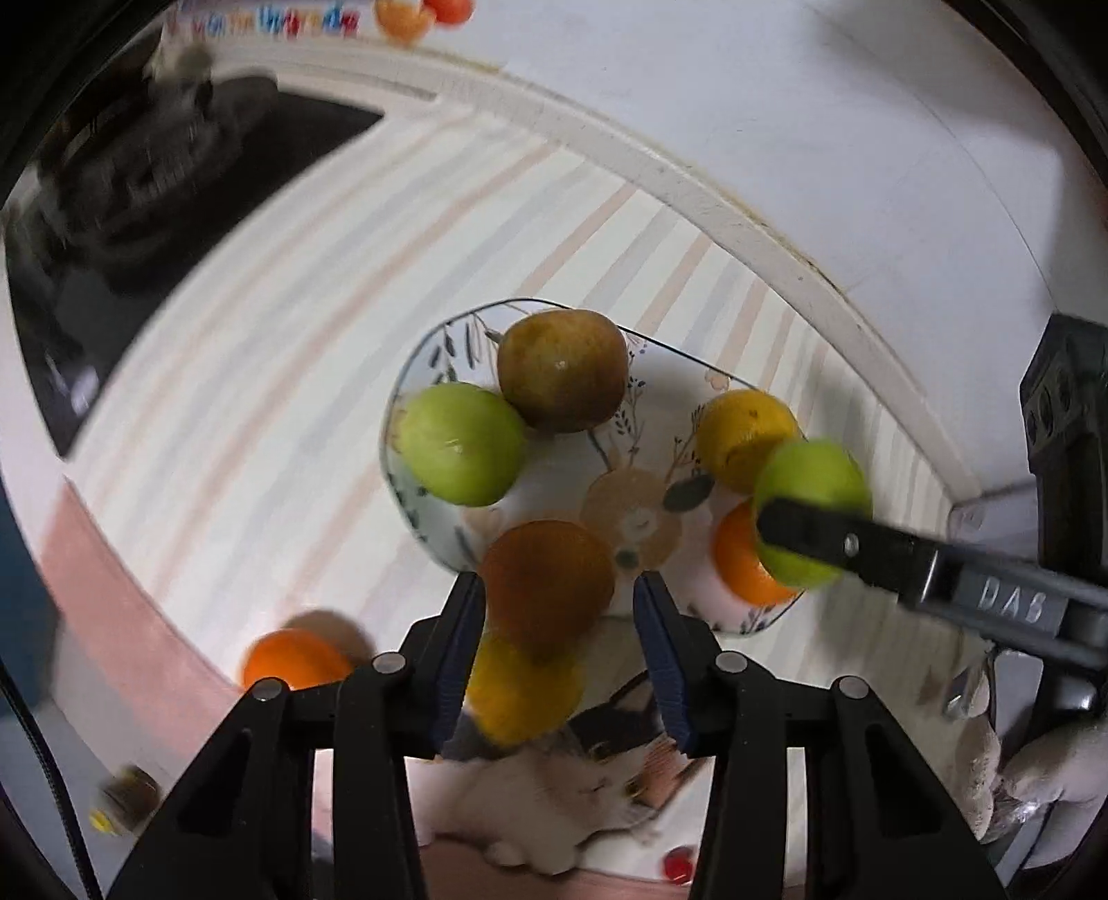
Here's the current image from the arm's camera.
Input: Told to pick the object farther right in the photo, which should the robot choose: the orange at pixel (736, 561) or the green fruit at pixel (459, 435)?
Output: The orange.
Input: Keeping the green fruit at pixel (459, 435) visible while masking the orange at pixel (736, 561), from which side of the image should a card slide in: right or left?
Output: Right.
